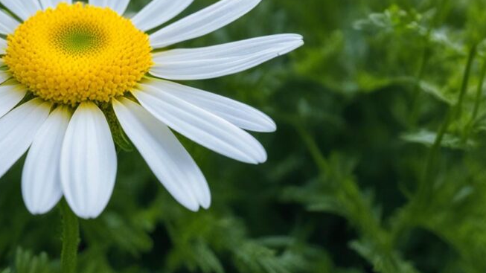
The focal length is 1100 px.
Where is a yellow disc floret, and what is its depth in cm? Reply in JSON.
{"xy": [78, 53], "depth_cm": 11.5}
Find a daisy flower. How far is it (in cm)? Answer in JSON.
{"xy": [63, 82], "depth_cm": 11.1}
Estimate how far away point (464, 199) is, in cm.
15.2
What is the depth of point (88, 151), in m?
0.105
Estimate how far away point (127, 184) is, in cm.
15.2
